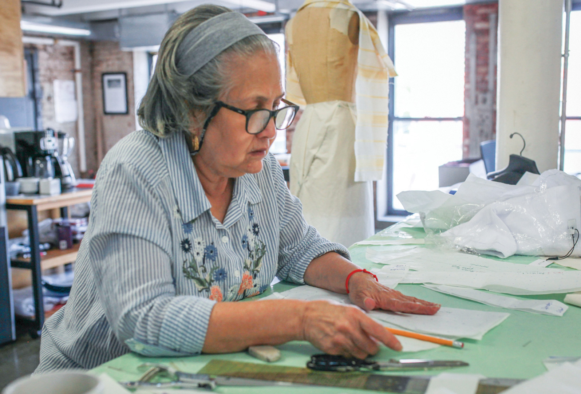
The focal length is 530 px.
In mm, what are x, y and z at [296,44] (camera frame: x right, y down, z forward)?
(32, -773, 2691)

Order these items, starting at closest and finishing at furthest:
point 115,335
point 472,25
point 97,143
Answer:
point 115,335
point 472,25
point 97,143

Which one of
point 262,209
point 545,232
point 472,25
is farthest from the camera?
point 472,25

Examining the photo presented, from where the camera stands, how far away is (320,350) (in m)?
0.88

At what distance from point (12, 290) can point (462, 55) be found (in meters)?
4.93

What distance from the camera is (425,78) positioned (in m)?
6.14

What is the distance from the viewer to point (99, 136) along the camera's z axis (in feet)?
25.4

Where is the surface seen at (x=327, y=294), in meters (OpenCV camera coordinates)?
(0.09, 0.23, 1.26)

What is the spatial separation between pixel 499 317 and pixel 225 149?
651 millimetres

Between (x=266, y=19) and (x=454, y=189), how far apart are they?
453 centimetres

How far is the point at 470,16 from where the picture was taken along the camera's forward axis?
5520 millimetres

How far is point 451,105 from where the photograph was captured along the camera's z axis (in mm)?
6059

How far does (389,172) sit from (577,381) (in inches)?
228

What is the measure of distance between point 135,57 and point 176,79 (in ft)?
22.5

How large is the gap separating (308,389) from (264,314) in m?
0.17

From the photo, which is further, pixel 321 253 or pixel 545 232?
pixel 545 232

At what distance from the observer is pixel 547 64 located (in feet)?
8.20

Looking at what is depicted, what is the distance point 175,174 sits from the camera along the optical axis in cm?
108

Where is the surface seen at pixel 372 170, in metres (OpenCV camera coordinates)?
(0.41, -0.13, 2.66)

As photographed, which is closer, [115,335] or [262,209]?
[115,335]

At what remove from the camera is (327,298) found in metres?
1.23

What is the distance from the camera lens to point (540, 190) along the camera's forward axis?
1.73 meters

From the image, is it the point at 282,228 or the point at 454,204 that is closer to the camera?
the point at 282,228
